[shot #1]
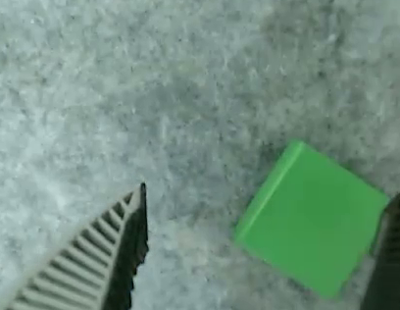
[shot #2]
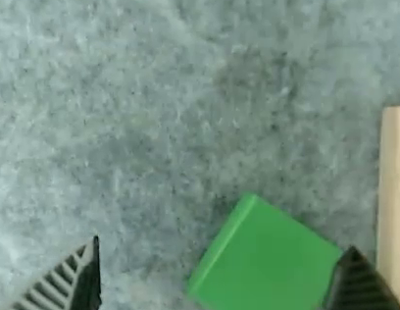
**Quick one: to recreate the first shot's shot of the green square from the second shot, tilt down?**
yes

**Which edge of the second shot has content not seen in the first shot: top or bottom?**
top

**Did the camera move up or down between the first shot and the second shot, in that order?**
up

